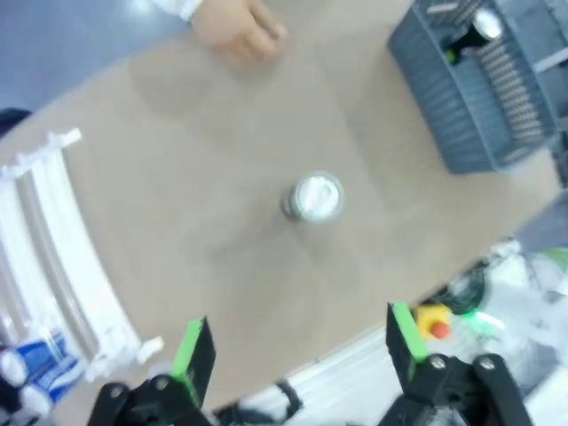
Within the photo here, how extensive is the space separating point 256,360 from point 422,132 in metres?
0.475

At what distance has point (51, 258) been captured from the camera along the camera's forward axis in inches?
16.38

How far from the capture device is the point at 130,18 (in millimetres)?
1168

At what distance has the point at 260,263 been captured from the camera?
0.477 meters

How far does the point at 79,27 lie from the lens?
44.14 inches

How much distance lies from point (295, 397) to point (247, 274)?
1.118 ft

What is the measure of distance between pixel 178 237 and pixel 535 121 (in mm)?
673

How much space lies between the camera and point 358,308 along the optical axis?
505mm

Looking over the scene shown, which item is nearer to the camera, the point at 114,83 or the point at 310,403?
the point at 114,83

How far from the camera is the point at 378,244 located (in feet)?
1.665

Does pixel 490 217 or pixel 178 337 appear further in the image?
pixel 490 217

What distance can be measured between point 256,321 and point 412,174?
352mm

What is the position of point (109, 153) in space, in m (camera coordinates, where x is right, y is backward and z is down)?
(-0.281, -0.435, -0.117)

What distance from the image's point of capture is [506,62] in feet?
1.513

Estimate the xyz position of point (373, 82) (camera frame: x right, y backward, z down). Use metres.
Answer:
(0.142, -0.499, -0.253)

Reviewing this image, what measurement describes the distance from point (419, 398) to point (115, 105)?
1.758 feet

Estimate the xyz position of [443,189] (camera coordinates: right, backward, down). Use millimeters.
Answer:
(272, -525, -71)

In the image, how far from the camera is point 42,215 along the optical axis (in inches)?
16.25

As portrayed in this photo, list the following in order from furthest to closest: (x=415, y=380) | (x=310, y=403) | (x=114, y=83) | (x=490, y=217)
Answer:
(x=310, y=403)
(x=490, y=217)
(x=114, y=83)
(x=415, y=380)

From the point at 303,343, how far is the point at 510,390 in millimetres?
441

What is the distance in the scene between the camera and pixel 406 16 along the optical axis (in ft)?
1.331

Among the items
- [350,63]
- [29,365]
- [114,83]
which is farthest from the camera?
[350,63]

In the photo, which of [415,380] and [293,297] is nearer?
[415,380]
